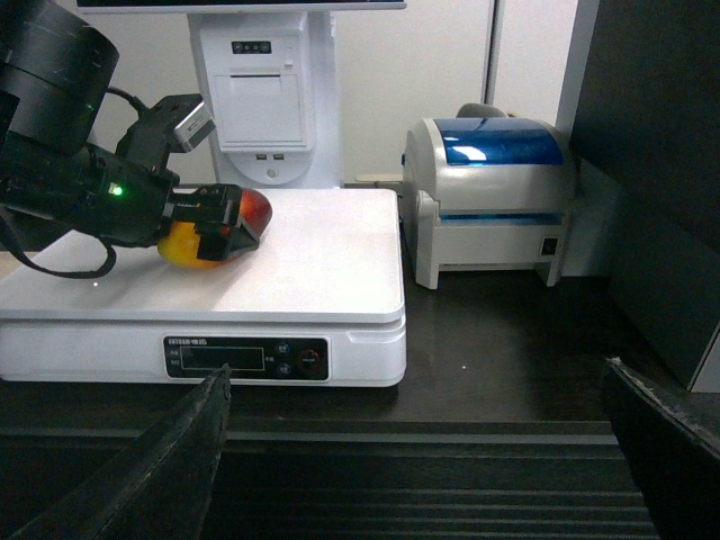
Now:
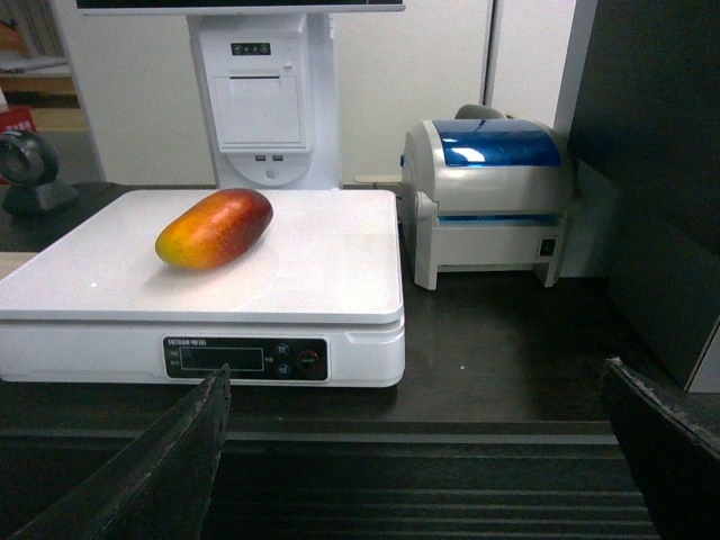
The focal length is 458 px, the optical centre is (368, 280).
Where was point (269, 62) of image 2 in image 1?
[270, 60]
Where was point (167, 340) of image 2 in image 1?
[167, 339]
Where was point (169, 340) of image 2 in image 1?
[169, 339]
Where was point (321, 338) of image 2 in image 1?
[322, 337]
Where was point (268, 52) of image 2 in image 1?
[268, 50]
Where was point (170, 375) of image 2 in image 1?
[170, 374]
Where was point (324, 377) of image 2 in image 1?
[325, 377]
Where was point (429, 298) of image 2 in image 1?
[430, 297]
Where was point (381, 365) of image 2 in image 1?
[383, 364]
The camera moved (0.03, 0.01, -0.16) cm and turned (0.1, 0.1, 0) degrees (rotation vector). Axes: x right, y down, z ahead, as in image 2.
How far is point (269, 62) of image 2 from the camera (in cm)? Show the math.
In image 1: (270, 60)
Lens distortion: small
Without the rotation = (270, 60) rotated by (-0.1, -0.1, 0) degrees = (269, 61)
Parallax in y = 61 - 62 = -1 px, too small to triangulate
Depth by eye ≈ 55.5 cm
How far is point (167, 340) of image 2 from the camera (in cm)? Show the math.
In image 1: (167, 339)
Lens distortion: small
Without the rotation = (167, 339) rotated by (-0.1, -0.1, 0) degrees = (166, 340)
Parallax in x = 166 - 167 = -1 px, too small to triangulate
Depth by eye ≈ 36.0 cm
